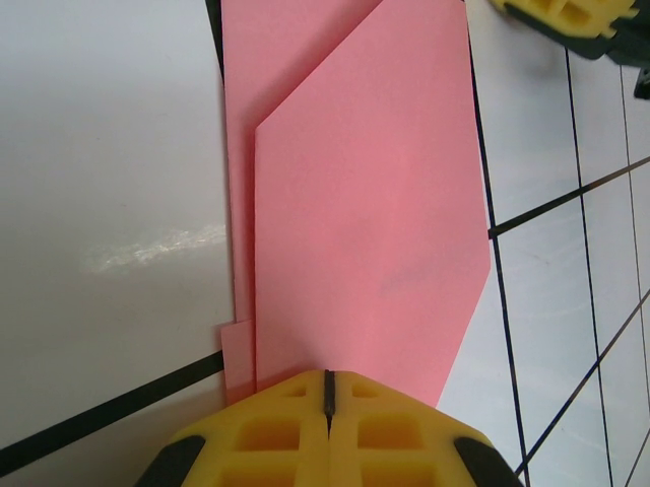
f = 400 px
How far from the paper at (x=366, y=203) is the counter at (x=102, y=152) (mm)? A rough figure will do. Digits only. 64
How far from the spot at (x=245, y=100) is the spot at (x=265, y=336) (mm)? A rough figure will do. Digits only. 51
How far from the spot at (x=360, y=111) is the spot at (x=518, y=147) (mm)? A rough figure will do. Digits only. 95
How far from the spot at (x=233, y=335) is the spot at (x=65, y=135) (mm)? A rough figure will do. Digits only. 47
